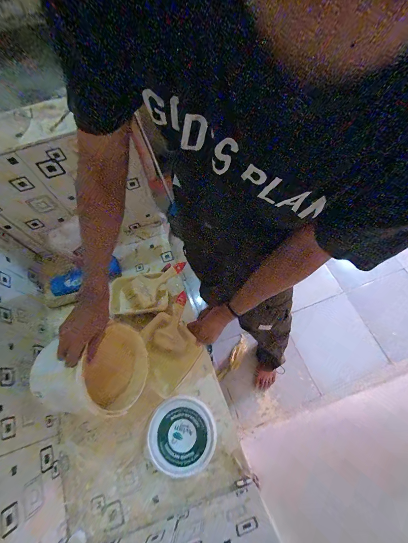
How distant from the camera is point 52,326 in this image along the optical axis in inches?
27.77

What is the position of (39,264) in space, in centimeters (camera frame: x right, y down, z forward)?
(-50.7, -2.0, 72.6)

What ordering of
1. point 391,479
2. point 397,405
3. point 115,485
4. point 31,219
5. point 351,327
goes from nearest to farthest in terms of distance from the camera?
point 115,485 → point 31,219 → point 391,479 → point 397,405 → point 351,327

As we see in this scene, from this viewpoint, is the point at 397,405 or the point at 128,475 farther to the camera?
the point at 397,405

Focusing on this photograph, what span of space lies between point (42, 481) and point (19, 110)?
840 mm

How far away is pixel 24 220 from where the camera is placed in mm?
679

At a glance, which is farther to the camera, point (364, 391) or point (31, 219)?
point (364, 391)

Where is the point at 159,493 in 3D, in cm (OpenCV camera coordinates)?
(-10.7, 53.3, 56.5)

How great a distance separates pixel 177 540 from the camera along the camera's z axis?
1.476ft

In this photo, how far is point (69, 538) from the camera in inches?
21.00

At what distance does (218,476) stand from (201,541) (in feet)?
0.52

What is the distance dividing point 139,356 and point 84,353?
20.7 cm

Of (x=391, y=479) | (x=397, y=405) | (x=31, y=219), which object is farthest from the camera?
(x=397, y=405)

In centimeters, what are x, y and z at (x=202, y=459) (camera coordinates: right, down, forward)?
(-0.5, 46.2, 57.8)

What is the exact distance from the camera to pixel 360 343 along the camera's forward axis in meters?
1.22

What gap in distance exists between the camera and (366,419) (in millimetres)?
979

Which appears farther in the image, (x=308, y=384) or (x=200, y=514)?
(x=308, y=384)

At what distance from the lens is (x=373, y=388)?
3.516ft

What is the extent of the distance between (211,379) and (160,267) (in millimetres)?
391

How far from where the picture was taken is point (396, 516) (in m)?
0.68

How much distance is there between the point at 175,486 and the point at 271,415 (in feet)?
2.02

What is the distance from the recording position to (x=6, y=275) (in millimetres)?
633

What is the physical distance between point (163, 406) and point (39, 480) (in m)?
0.29
